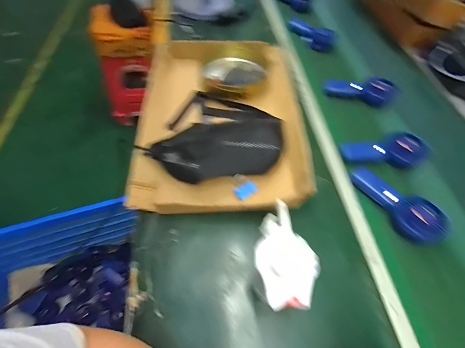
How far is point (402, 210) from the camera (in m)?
0.47
